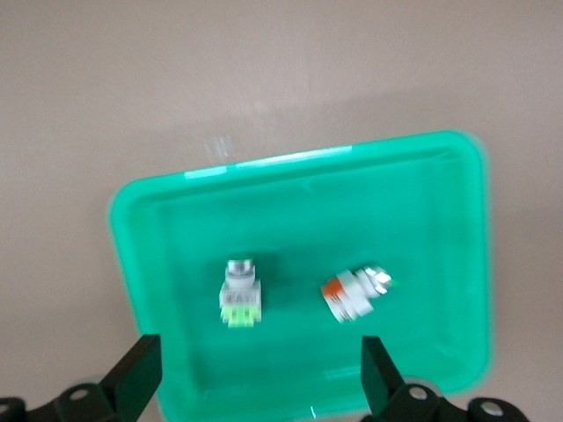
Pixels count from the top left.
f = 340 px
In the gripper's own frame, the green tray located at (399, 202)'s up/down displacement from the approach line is 59 mm up.
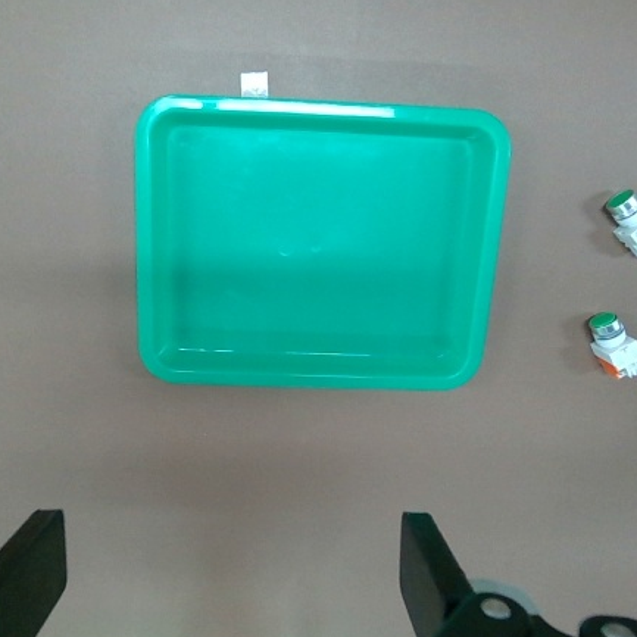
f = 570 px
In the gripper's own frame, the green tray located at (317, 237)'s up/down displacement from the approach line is 97 mm up.
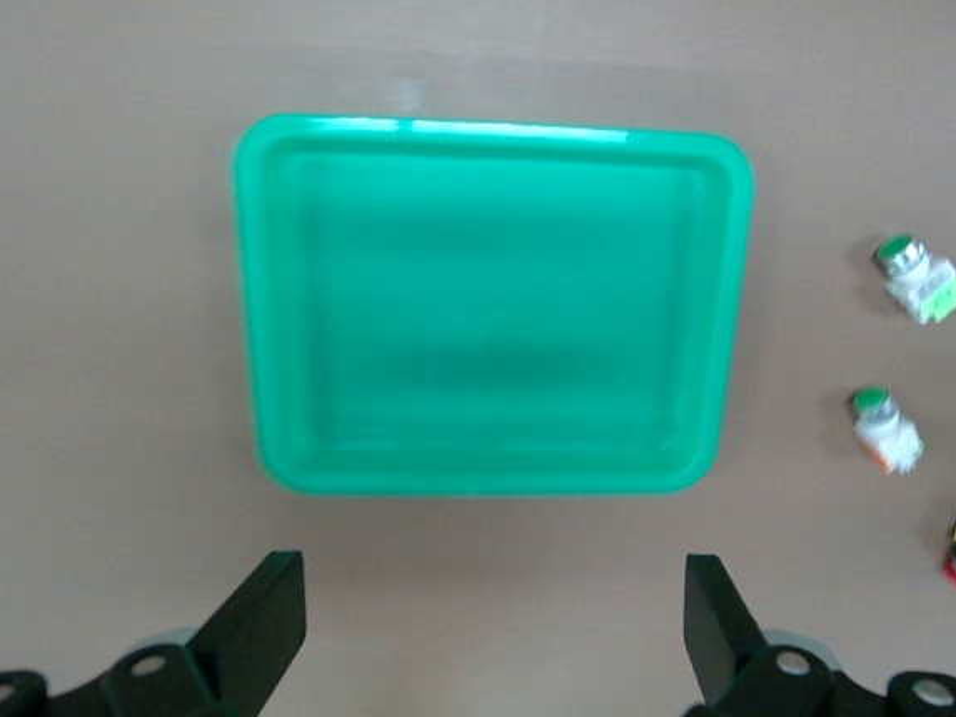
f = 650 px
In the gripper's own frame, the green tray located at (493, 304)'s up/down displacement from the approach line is 50 mm up.
